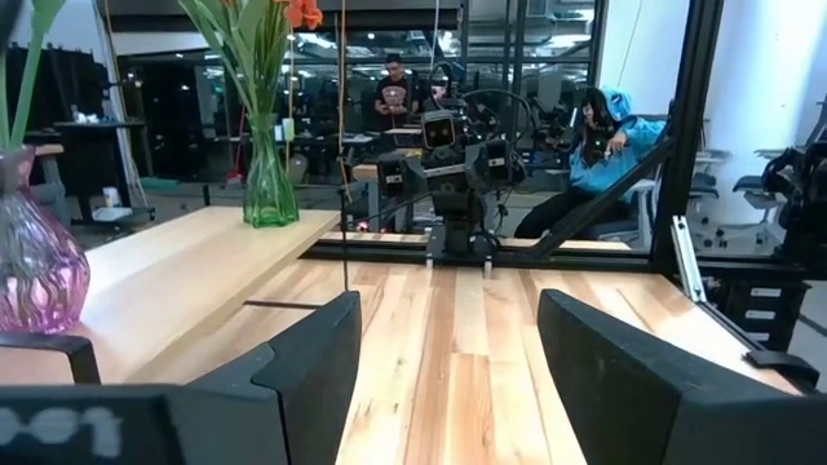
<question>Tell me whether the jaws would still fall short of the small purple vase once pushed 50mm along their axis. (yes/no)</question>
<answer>Yes</answer>
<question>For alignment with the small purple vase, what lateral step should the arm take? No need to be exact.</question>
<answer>Around 224mm to the left.</answer>
